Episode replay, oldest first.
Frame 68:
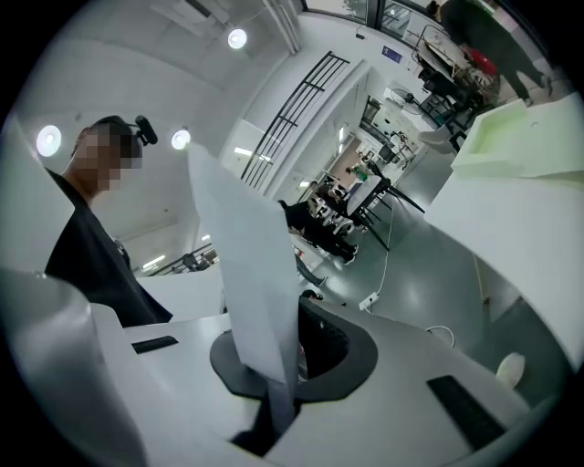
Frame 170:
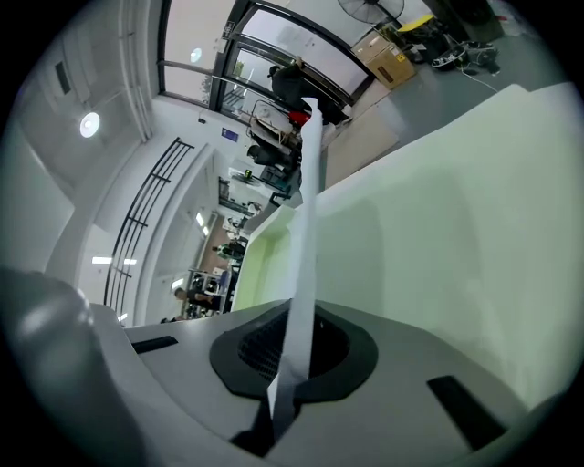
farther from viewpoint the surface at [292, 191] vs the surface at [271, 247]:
the surface at [292, 191]
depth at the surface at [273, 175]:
3.75 m
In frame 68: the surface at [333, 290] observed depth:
2.19 m
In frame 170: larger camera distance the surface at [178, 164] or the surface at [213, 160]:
the surface at [213, 160]
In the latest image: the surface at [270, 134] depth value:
2.40 m
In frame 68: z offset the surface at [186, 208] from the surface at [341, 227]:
0.69 m
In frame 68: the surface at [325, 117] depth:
2.72 m
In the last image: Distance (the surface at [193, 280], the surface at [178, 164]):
3.06 m
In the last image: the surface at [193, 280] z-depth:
2.69 m
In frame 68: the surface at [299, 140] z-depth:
3.07 m
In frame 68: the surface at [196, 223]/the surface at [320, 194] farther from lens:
the surface at [196, 223]
